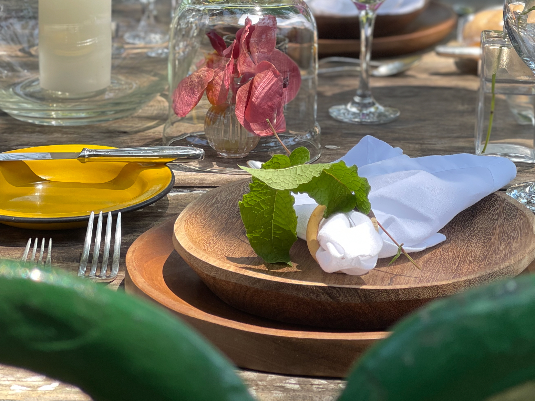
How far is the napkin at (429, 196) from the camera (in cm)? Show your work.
Edge pixels: (319, 264), (514, 165)
Real size ≈ 15.3 cm
Apparent size = √((514 − 319)² + (264 − 165)²) = 219 px
Focal length ≈ 1520 px
Distance = focal length × real size / apparent size = 1520 × 15.3 / 219 = 106.2 cm
